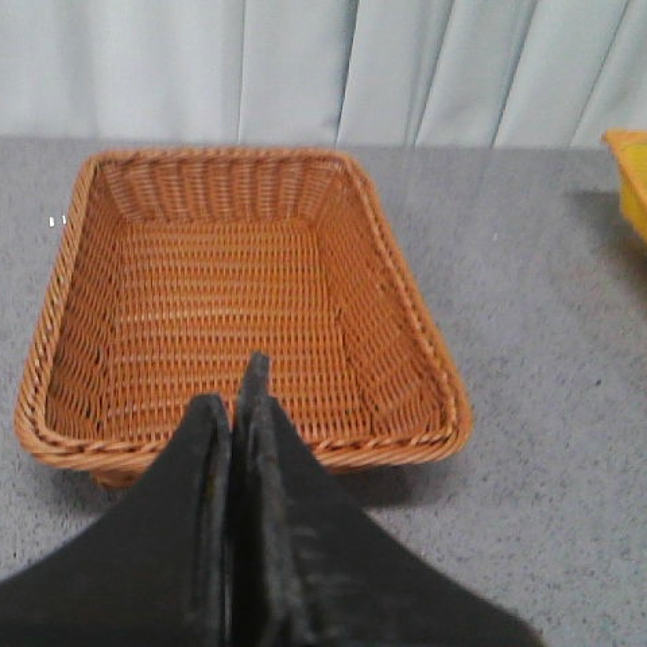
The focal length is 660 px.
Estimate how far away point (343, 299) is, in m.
0.502
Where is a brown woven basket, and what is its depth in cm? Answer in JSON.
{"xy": [205, 256], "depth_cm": 55.7}
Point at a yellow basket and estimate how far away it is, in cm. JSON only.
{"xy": [642, 151], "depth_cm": 61.5}
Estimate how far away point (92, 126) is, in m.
0.744
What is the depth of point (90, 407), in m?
0.408
